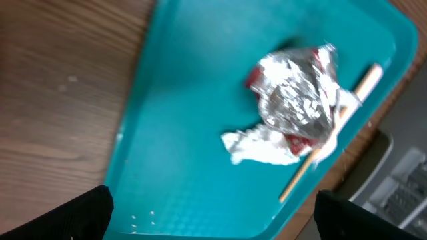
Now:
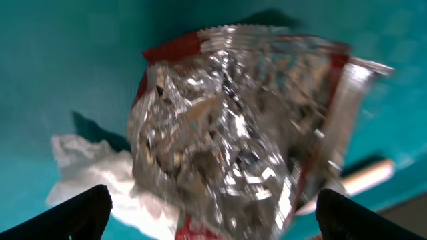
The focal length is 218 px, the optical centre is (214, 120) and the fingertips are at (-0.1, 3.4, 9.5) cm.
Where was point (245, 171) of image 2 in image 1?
[304, 108]
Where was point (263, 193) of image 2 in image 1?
[318, 113]
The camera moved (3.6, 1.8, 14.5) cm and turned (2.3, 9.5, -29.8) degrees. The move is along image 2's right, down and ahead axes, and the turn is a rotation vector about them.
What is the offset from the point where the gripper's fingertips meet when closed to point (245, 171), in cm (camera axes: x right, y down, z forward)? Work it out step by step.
In image 1: (304, 108)
Lens distortion: small, but the point shifts too little to triangulate reliably
Depth by eye ≈ 10.4 cm
Right of the camera = (x − centre x) × depth ÷ focal length = (245 − 214) × 10.4 ÷ 218 = 1.5 cm
Down from the camera = (y − centre y) × depth ÷ focal length = (171 − 120) × 10.4 ÷ 218 = 2.4 cm
Offset = (right, down, depth) − fingertips = (1.5, 2.4, 10.4) − (-0.1, 3.4, 9.5) = (1.6, -1.0, 0.9) cm
If I closed now, would that point be between the fingertips? maybe
